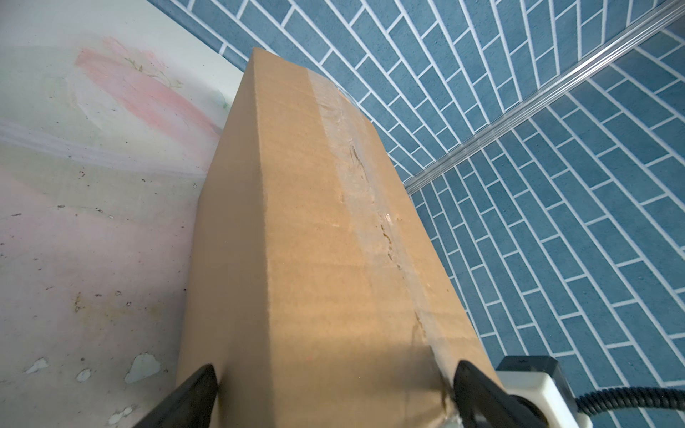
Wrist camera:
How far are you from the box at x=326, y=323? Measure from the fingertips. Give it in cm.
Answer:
2.2 centimetres
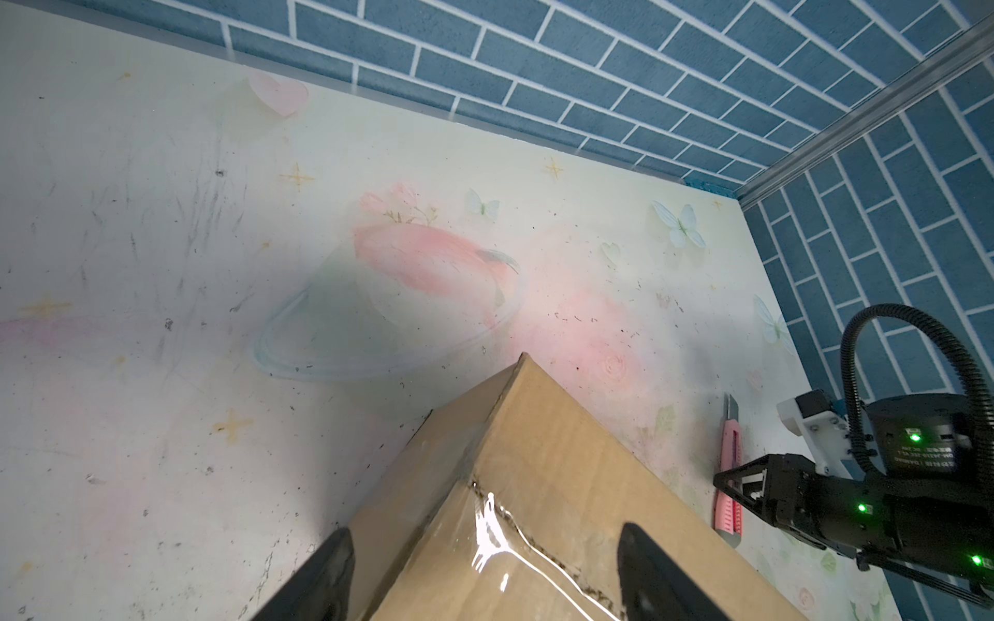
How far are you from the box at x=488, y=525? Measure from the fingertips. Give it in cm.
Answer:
4.4 centimetres
